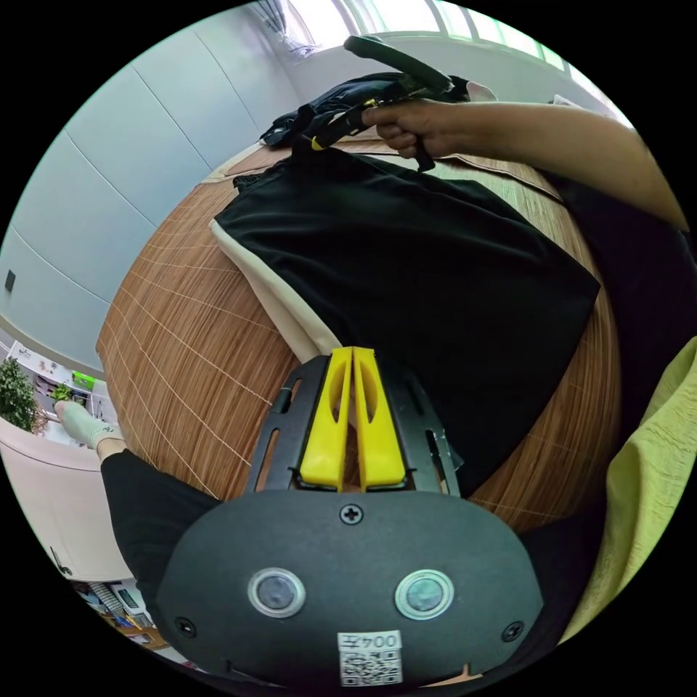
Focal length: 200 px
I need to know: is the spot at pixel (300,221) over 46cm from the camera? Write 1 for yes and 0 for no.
0
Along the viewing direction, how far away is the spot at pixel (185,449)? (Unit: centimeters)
21.0cm
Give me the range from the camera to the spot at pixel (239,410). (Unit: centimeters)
20.7cm
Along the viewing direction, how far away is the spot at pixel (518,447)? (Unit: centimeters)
14.3cm
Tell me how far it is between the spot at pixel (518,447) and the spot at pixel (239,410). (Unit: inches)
11.5in
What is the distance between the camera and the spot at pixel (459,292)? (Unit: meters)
0.191m
